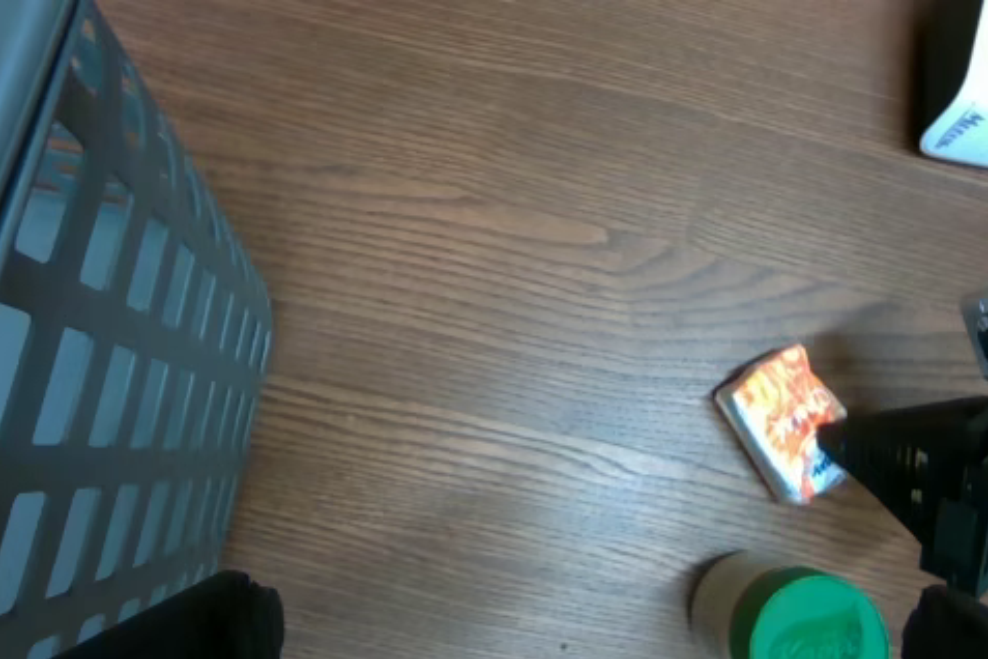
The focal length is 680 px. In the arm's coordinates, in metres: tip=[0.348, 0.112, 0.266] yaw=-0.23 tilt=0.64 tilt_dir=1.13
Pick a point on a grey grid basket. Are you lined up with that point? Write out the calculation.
Grey grid basket: at (96, 330)
Spot straight below the gripper: (506, 520)
Offset right in the image ~ -0.104 m
Offset up in the image ~ 0.053 m
Image right, in the arm's axes = (cos(yaw), sin(yaw)) = (cos(-0.23), sin(-0.23)) = (0.974, -0.228)
Image up, in the arm's axes = (-sin(yaw), cos(yaw)) = (0.228, 0.974)
Move = offset right * image right + offset up * image up = -0.104 * (0.974, -0.228) + 0.053 * (0.228, 0.974) = (-0.089, 0.075) m
Goal = tip + move = (0.348, 0.112) + (-0.089, 0.075) = (0.259, 0.187) m
Distance to move = sqrt((-0.089)**2 + 0.075**2) = 0.116 m
Lined up (within 0.02 m)? 0.116 >= 0.02, so no
